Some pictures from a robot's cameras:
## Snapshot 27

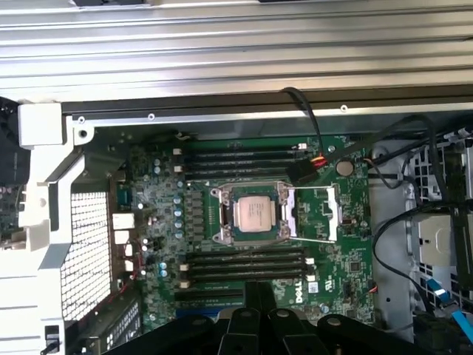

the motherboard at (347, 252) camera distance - 35.8 cm
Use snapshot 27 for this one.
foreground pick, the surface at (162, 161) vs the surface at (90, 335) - The surface at (90, 335)
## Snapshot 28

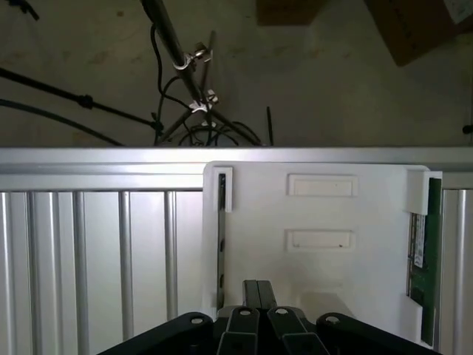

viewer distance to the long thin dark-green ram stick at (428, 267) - 23.0 cm
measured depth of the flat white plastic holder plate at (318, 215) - 24.6 cm
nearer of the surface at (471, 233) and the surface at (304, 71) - The surface at (471, 233)
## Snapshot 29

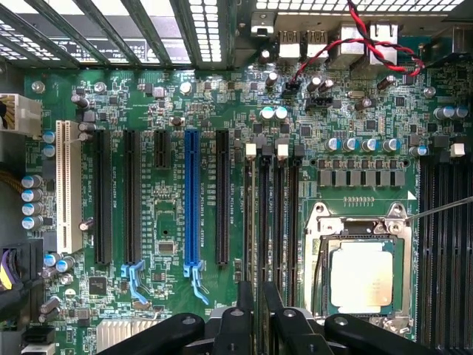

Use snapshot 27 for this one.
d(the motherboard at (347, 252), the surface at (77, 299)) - 29.5 cm
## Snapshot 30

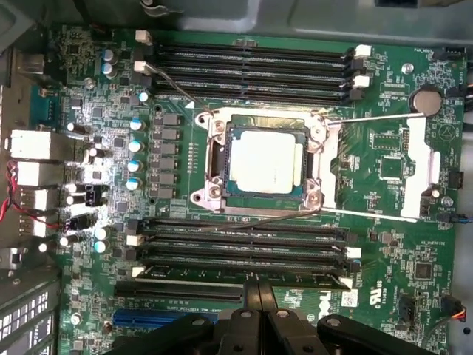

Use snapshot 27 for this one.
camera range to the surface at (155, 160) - 35.3 cm
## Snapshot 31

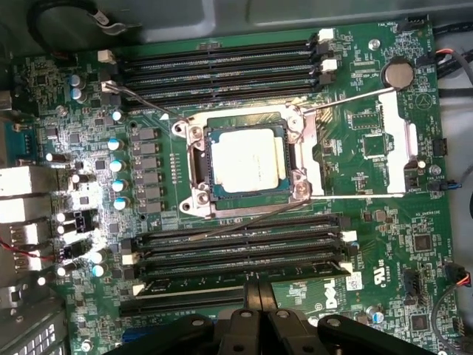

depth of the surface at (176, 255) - 21.0 cm
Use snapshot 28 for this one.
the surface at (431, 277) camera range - 22.8 cm
